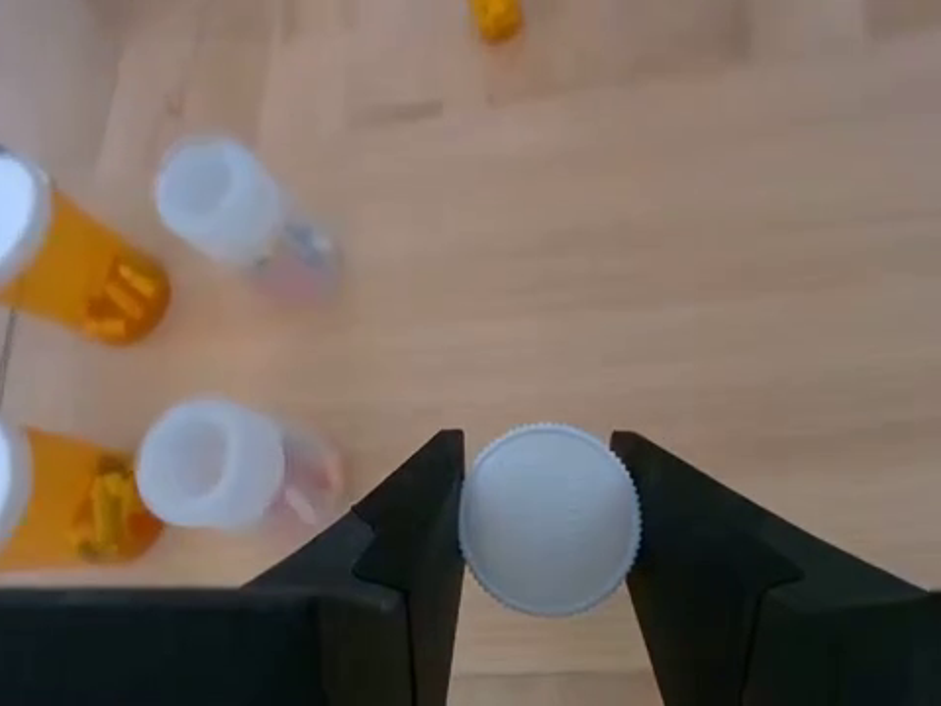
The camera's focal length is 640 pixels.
Can the hand, opened 0.06m, get around the white bottle @ [224, 204]? Yes.
the depth at the white bottle @ [224, 204] in m? 0.176m from the camera.
Could you tell me how long the white bottle @ [224, 204] is in the real world in m? close to 0.065m
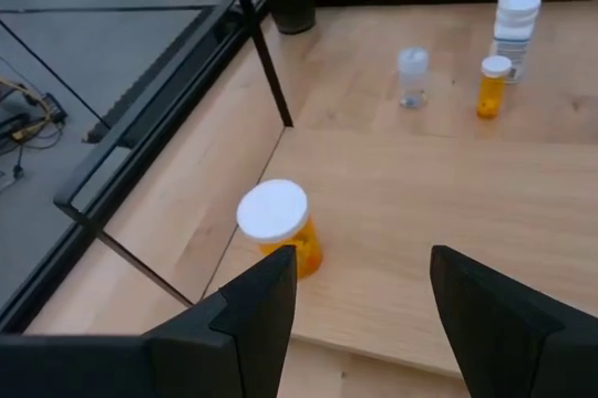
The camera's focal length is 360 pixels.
Can the hand, opened 0.1m, get around the white cap @ [271, 215]? Yes.
the depth at the white cap @ [271, 215] in m? 0.220m from the camera.
